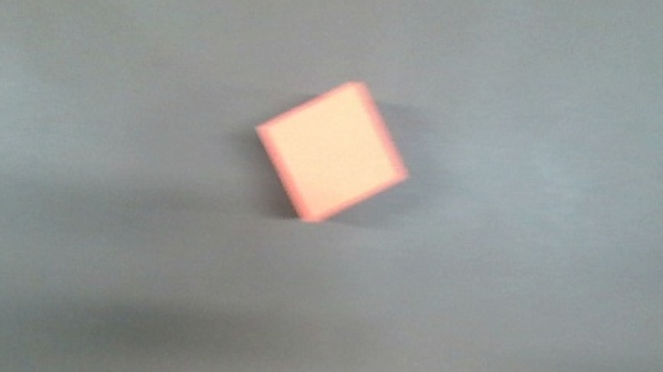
Teleop here, how wide is the orange block so I can set the jaws?
[A] 0.065m [B] 0.138m

[A]

How much distance separates the camera from the orange block?
[A] 0.330m [B] 0.718m

[A]

